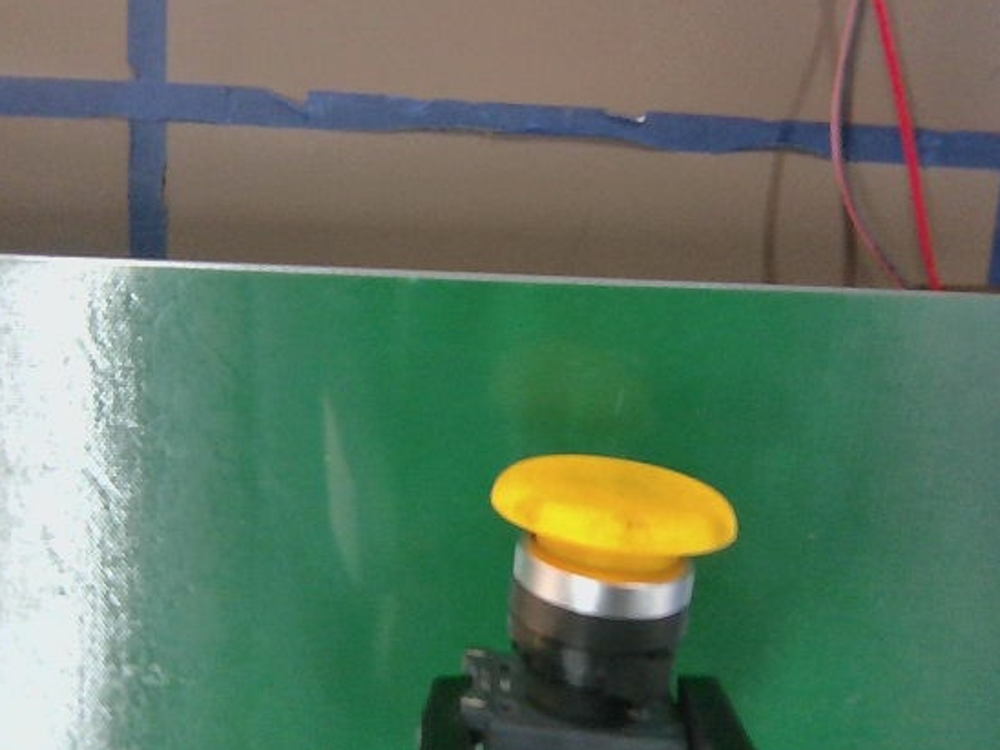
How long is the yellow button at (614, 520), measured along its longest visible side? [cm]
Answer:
4.2 centimetres.
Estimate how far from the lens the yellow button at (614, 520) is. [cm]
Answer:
13.9 centimetres.
